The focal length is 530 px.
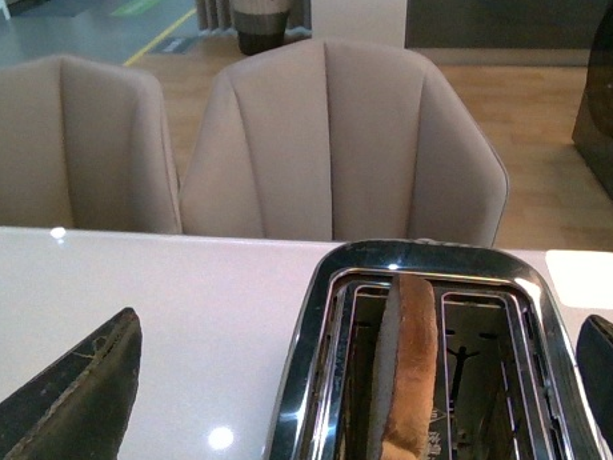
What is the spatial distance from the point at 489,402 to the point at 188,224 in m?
0.519

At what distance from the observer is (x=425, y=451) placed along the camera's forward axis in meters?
0.238

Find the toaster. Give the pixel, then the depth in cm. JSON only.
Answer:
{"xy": [301, 420], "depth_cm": 25.8}

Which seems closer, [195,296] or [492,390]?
[492,390]

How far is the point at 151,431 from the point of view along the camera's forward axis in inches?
18.92

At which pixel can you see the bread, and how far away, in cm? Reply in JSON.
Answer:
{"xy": [403, 392], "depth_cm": 22.6}

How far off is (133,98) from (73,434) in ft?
2.565

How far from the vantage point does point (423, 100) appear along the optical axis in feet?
2.735

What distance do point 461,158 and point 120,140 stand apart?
52.3 centimetres

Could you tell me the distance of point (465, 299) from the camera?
32.6 centimetres

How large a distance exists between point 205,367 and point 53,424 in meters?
0.485

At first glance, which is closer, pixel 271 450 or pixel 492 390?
pixel 271 450

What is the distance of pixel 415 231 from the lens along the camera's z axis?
0.903m

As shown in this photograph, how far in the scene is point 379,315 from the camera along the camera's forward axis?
0.345m

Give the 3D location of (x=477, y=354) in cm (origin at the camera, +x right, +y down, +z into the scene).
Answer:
(11.2, 8.1, 34.9)

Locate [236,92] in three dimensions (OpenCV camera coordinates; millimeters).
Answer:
(-108, -212, 813)

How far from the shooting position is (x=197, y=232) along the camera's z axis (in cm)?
77.5

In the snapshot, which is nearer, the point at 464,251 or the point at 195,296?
the point at 464,251

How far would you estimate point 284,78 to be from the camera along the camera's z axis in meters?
0.827
